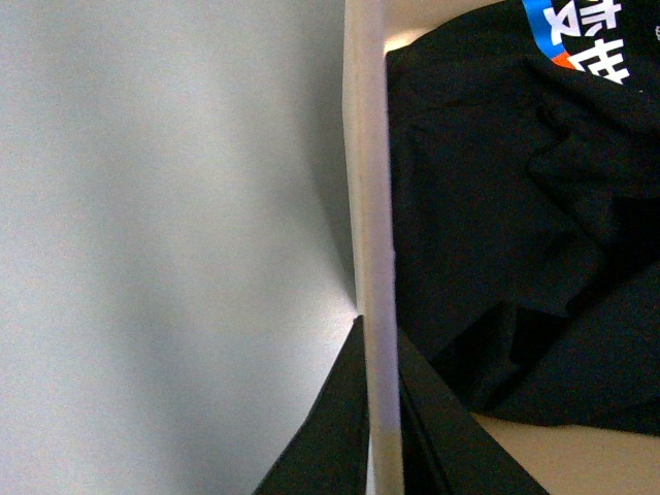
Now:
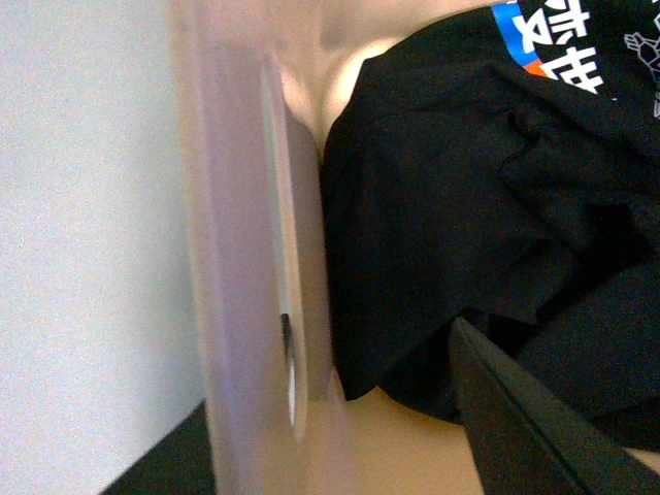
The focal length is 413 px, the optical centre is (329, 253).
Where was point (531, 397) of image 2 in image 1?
on the gripper
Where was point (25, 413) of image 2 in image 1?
[84, 368]
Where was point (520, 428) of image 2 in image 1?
on the gripper
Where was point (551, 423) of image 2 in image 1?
on the gripper
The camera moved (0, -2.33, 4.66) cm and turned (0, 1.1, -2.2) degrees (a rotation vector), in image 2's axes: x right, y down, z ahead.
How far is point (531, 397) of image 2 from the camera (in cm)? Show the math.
Same point in image 1: it moves with the camera, so can't triangulate
Depth by eye ≈ 7.5 cm
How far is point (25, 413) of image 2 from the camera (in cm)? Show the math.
Same point in image 1: (84, 368)
Lens distortion: small
Without the rotation = (84, 368) rotated by (0, -1.1, 2.2) degrees = (69, 360)
Disparity in y = 360 - 413 = -53 px
Pixels from centre = 360 - 253 = 107 px
Depth = (focal length * move down - pixels from centre * move ahead) / disparity = (413 * (-2.33) - 107 * 4.66) / (-53) = (-962.29 - 498.62) / (-53) = -1460.91 / (-53) = 27.6 cm
